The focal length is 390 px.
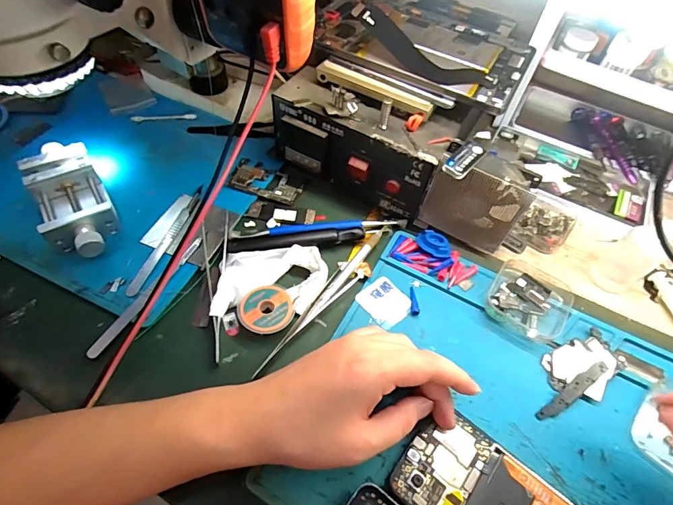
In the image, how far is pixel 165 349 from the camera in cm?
30.6

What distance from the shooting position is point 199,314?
32.0 cm

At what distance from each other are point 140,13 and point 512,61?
332 mm

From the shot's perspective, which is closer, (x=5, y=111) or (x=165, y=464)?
(x=165, y=464)

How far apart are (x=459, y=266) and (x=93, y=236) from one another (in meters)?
0.321

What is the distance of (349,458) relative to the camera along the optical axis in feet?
0.745

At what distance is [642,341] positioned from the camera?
326 millimetres

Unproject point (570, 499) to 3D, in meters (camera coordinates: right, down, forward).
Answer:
(0.157, 0.166, 0.259)

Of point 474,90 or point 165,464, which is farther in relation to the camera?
point 474,90

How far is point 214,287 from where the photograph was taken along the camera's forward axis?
0.325 m

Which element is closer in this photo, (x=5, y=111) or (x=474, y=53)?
(x=474, y=53)

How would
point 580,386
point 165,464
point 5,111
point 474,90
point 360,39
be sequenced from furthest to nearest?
point 5,111 > point 360,39 > point 474,90 > point 580,386 > point 165,464

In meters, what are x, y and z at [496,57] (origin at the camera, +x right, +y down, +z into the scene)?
(0.153, -0.186, 0.371)

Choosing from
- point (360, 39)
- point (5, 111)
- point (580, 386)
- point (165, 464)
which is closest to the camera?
point (165, 464)

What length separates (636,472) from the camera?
0.269 m

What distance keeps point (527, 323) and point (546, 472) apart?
111 millimetres

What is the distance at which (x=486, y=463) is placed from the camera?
0.857 ft

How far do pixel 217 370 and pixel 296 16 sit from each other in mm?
259

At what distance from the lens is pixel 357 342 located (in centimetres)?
24.8

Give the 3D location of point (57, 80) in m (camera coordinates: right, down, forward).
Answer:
(-0.209, -0.129, 0.292)

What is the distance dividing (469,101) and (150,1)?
277 mm

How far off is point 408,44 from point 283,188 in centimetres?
17.6

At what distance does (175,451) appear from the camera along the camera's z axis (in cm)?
21.4
